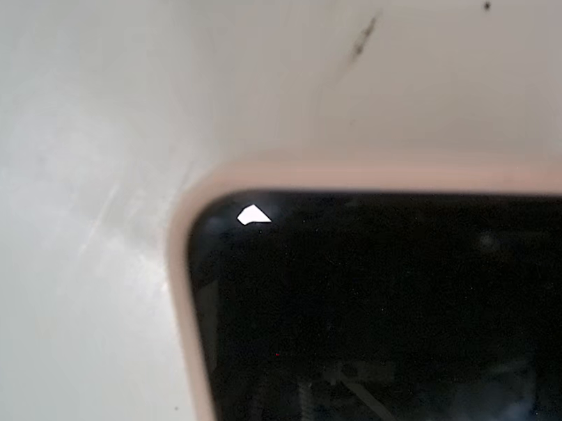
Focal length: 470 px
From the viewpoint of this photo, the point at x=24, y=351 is 128 millimetres away.
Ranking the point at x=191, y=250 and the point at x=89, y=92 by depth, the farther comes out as the point at x=89, y=92.
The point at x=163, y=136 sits 103 millimetres from the camera.
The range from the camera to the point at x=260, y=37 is 93 millimetres.
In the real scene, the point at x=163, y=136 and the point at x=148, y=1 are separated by 23 millimetres, point to point.
